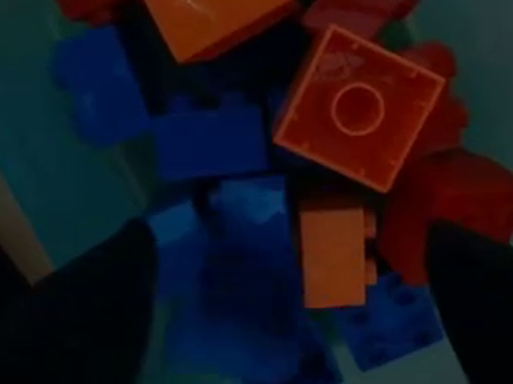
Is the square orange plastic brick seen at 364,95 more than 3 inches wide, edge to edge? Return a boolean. false
